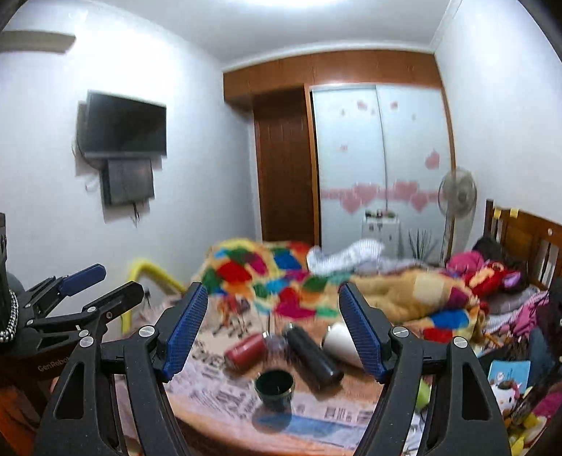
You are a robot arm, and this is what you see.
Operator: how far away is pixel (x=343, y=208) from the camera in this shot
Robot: around 2.31m
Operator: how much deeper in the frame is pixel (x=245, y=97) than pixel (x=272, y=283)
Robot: around 1.27m
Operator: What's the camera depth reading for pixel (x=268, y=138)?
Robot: around 3.03m
